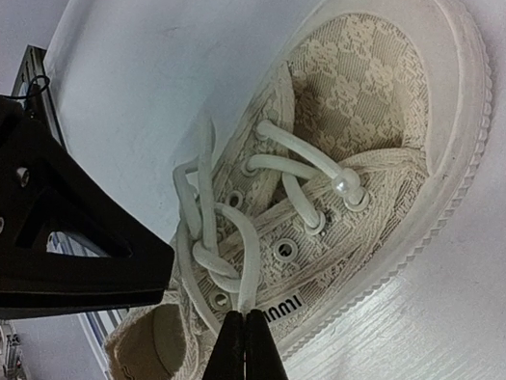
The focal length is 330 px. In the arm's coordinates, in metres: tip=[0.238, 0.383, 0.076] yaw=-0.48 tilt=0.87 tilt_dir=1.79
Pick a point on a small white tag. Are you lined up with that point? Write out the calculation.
Small white tag: pixel (278, 310)
Going straight down, the gripper lands at: (289, 303)
Error right in the image ≈ -0.004 m
Error up in the image ≈ -0.002 m
Image right, in the arm's axes = (cos(yaw), sin(yaw)) = (cos(-0.48), sin(-0.48)) = (0.887, -0.462)
Image up, in the arm's axes = (-sin(yaw), cos(yaw)) = (0.462, 0.887)
Move = error right × image right + error up × image up = -0.004 × (0.887, -0.462) + (-0.002) × (0.462, 0.887) = (-0.004, 0.000) m
Goal = tip + move = (0.238, 0.383) + (-0.004, 0.000) = (0.234, 0.383) m
Distance to move = √((-0.004)² + 0.000²) = 0.004 m
Lined up (within 0.02 m)? 0.004 < 0.02, so yes
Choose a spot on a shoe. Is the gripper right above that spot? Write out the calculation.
Shoe: pixel (348, 162)
Going straight down, the gripper lands at: (289, 303)
Error right in the image ≈ 0.022 m
Error up in the image ≈ 0.050 m
Image right, in the arm's axes = (cos(yaw), sin(yaw)) = (cos(-0.48), sin(-0.48)) = (0.887, -0.462)
Image up, in the arm's axes = (-sin(yaw), cos(yaw)) = (0.462, 0.887)
Move = error right × image right + error up × image up = 0.022 × (0.887, -0.462) + 0.050 × (0.462, 0.887) = (0.043, 0.034) m
Goal = tip + move = (0.238, 0.383) + (0.043, 0.034) = (0.281, 0.417) m
Distance to move = √(0.043² + 0.034²) = 0.055 m
Lined up (within 0.02 m)? 0.055 ≥ 0.02, so no
